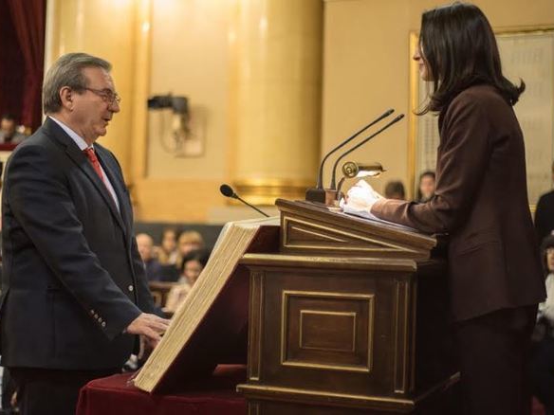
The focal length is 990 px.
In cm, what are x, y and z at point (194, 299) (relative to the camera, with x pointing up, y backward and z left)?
(-19, -200, 17)

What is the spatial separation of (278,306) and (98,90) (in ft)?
3.02

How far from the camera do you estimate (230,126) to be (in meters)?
10.0

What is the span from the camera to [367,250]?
6.26 ft

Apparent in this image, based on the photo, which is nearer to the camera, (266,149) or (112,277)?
(112,277)

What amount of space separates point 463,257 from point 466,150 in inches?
8.5

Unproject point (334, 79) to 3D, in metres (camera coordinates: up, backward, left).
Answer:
(1.15, -8.84, -0.51)

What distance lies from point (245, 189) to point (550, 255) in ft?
12.4

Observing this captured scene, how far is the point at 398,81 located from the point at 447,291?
665 cm

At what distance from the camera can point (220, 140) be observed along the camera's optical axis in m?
10.1

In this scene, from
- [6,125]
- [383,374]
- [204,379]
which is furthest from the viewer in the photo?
[6,125]

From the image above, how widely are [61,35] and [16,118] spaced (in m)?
3.37

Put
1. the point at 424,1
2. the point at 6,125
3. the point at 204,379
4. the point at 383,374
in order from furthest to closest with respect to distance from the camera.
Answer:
the point at 6,125
the point at 424,1
the point at 204,379
the point at 383,374

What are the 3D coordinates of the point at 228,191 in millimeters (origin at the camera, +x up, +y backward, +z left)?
(39, -2460, 122)

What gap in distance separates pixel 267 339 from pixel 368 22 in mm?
7093

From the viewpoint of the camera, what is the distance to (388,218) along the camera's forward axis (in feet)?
6.63

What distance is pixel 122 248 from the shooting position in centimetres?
253

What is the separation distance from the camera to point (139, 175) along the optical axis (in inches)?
409

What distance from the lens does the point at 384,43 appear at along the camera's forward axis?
8637mm

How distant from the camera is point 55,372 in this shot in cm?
241

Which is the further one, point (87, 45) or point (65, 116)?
point (87, 45)

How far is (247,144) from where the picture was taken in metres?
9.21

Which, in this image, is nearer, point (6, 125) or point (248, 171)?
point (248, 171)
